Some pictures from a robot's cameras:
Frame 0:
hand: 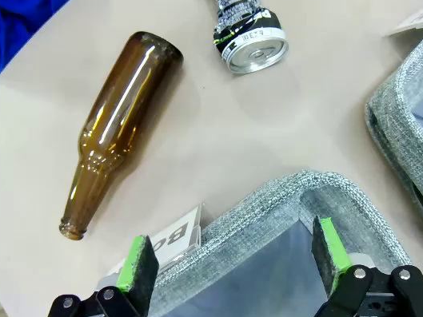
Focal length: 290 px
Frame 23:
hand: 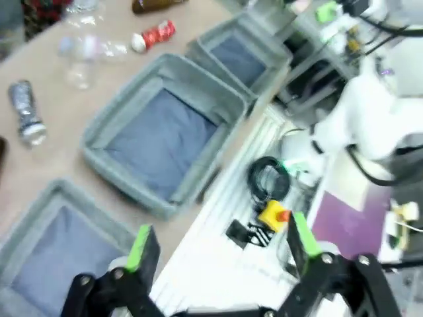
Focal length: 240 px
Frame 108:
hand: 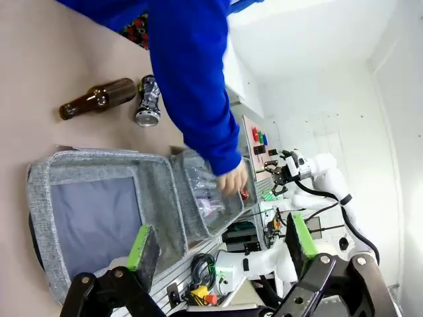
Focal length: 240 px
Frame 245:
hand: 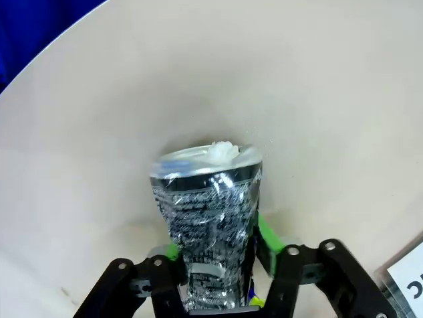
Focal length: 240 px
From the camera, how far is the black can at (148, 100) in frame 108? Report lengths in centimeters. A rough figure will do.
54 centimeters
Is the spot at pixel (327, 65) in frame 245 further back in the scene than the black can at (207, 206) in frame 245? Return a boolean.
true
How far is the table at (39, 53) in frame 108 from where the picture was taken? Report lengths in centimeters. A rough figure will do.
31 centimeters
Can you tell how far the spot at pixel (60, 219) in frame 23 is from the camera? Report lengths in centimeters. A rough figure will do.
37 centimeters
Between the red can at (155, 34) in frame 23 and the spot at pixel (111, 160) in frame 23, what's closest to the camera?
the spot at pixel (111, 160) in frame 23
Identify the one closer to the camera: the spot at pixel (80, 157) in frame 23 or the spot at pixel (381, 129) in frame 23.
the spot at pixel (80, 157) in frame 23
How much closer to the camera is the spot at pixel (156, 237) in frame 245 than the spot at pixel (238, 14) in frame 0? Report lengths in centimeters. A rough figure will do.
6 centimeters
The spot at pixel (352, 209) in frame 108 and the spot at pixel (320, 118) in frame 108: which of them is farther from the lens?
the spot at pixel (320, 118) in frame 108
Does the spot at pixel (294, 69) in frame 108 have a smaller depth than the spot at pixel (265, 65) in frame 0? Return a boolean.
false
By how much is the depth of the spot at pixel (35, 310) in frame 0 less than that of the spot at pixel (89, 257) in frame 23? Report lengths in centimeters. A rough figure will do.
10 centimeters
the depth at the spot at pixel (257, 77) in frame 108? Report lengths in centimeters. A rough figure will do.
344 centimeters
